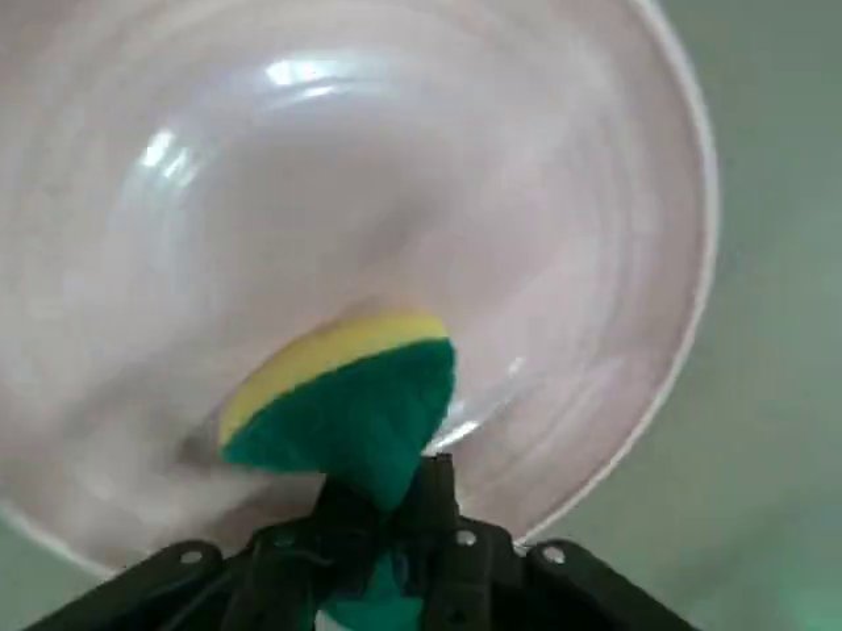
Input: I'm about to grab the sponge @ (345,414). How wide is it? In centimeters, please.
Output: 5.5 cm.
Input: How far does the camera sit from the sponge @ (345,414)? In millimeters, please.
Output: 137 mm.
